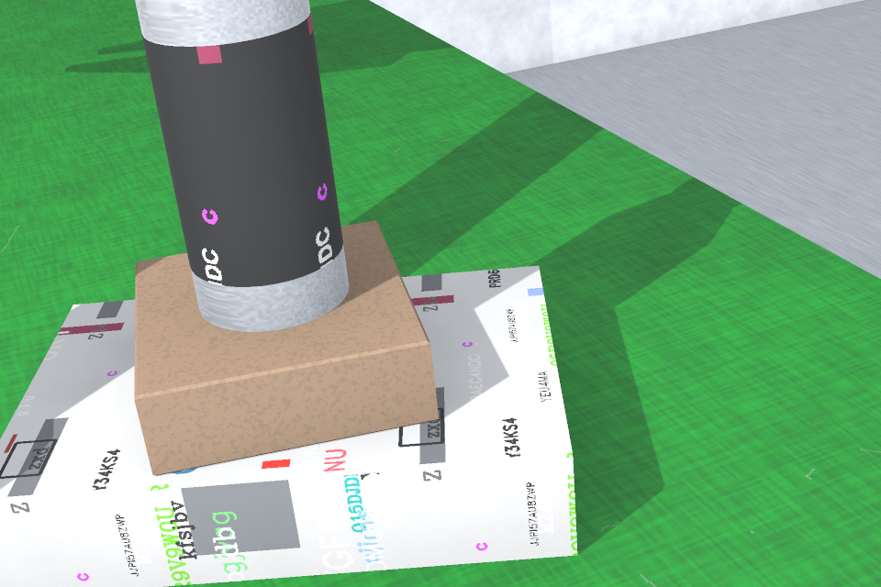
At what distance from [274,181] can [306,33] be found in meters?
0.041

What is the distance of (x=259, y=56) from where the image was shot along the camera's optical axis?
32.1 centimetres

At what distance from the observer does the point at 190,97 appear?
0.326 metres

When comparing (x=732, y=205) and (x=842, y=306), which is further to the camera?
(x=732, y=205)

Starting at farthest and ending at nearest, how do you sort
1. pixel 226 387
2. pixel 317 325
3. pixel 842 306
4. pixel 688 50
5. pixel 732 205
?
pixel 688 50 → pixel 732 205 → pixel 842 306 → pixel 317 325 → pixel 226 387

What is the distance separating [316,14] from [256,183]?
616mm

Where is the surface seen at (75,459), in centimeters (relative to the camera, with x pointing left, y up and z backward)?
(10.7, -4.8, -35.6)

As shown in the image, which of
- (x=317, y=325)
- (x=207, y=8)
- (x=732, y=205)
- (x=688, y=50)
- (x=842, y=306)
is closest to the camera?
(x=207, y=8)

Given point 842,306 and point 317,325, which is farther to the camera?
point 842,306

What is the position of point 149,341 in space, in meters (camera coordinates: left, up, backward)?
(0.086, -0.014, -0.358)

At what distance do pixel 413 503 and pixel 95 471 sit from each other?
0.301ft

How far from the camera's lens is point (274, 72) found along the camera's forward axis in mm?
325

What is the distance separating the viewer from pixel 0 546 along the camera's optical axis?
349mm

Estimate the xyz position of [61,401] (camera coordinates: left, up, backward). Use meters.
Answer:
(0.120, -0.034, -0.385)

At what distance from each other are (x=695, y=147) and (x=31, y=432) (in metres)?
2.439

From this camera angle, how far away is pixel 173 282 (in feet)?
1.286

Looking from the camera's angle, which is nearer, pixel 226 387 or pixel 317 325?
pixel 226 387

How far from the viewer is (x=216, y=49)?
1.042 ft

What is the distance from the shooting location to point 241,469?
344mm

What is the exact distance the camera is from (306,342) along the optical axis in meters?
0.349

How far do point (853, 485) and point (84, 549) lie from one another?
0.229 meters

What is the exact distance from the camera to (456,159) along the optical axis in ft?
2.083

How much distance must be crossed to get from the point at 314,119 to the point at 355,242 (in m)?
0.072
